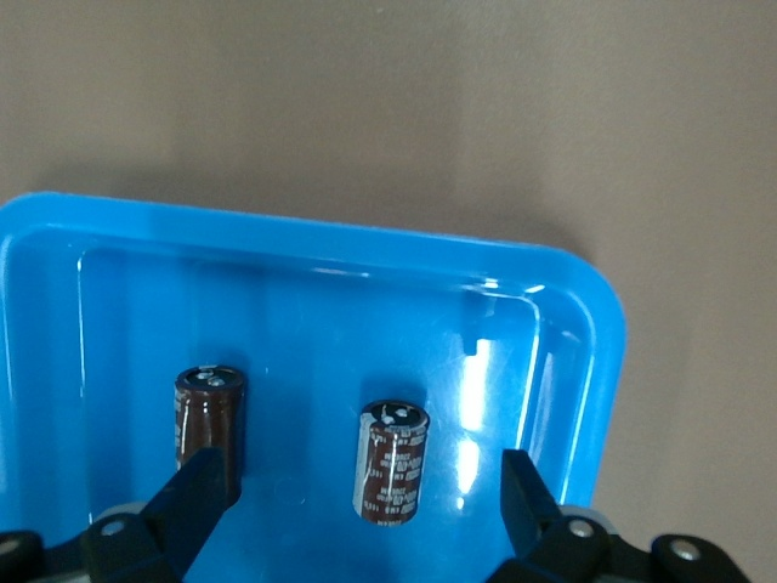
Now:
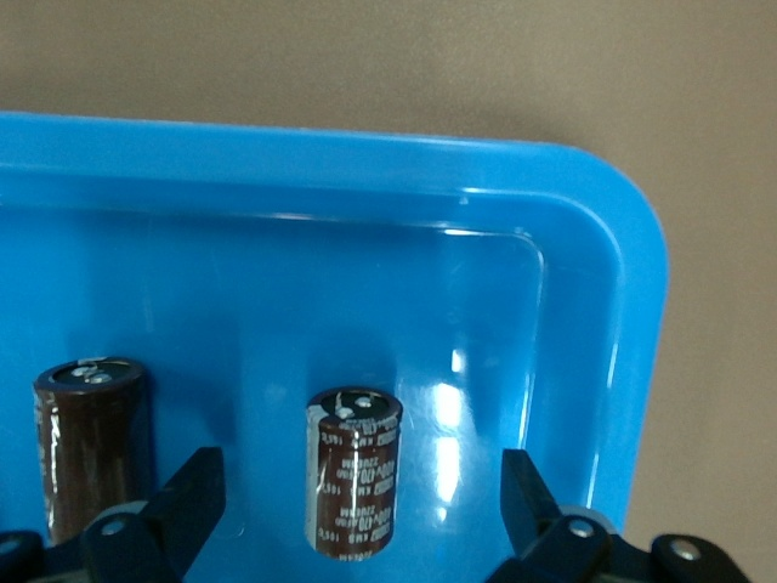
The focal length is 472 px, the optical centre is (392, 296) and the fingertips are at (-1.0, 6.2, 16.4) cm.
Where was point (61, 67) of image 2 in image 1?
[204, 162]
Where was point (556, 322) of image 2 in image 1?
[548, 364]
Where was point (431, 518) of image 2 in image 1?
[446, 503]
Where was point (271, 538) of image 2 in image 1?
[325, 507]
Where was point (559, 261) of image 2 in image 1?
[550, 321]
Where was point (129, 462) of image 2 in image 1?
[231, 443]
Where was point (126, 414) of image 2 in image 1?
[232, 410]
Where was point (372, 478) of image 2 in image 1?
[405, 468]
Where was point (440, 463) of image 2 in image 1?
[455, 462]
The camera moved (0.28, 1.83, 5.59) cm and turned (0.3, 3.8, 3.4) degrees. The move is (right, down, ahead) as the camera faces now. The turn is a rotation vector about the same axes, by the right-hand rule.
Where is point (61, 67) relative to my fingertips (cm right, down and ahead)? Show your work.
Same point in image 1: (204, 162)
Lens distortion: small
Without the rotation = (204, 162) rotated by (-0.3, -3.8, -3.4) degrees = (159, 173)
Parallax in y = 173 - 67 = 106 px
Pixels from centre = 173 - 296 = -123 px
Depth = (focal length × move down - pixels from centre × move ahead) / parallax = (472 × 1.83 - (-123) × 5.59) / 106 = (863.76 - (-687.57)) / 106 = 1551.33 / 106 = 14.6 cm
Right of the camera ≈ -10.4 cm
Down from the camera ≈ -7.2 cm
From the fingertips = (right, down, depth) - fingertips = (-10.4, -7.2, 14.6) - (-1.0, 6.2, 16.4) = (-9.4, -13.4, -1.8) cm
Is that point where the fingertips would close? no
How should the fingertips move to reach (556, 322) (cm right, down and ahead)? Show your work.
Same point in image 1: (548, 364)
Lens distortion: small
Without the rotation = (548, 364) rotated by (-0.3, -3.8, -3.4) degrees = (518, 357)
Parallax in x = 518 - 556 = -38 px
Pixels from centre = 518 - 392 = 126 px
Depth = (focal length × move right - pixels from centre × move ahead) / parallax = (472 × 0.28 - 126 × 5.59) / (-38) = (132.16 - 704.34) / (-38) = -572.18 / (-38) = 15.1 cm
Right of the camera = (x - centre x) × depth / focal length = (556 - 392) × 15.1 / 472 = 5.2 cm
Down from the camera = (y - centre y) × depth / focal length = (322 - 296) × 15.1 / 472 = 0.8 cm
From the fingertips = (right, down, depth) - fingertips = (5.2, 0.8, 15.1) - (-1.0, 6.2, 16.4) = (6.2, -5.4, -1.3) cm
Is that point where the fingertips would close? no
